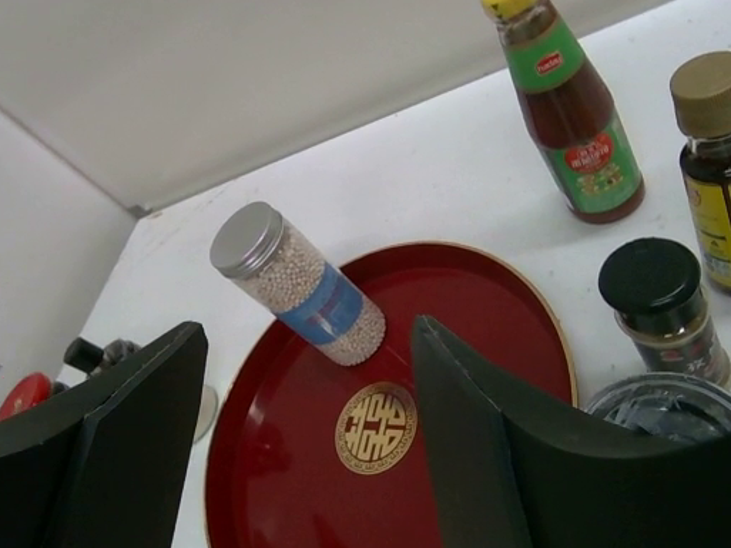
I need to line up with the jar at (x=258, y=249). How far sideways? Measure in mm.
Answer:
Something like 38 mm to the left.
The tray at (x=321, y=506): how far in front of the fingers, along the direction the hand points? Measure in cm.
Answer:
About 4.0 cm.
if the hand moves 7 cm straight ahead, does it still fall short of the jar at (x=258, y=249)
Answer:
Yes
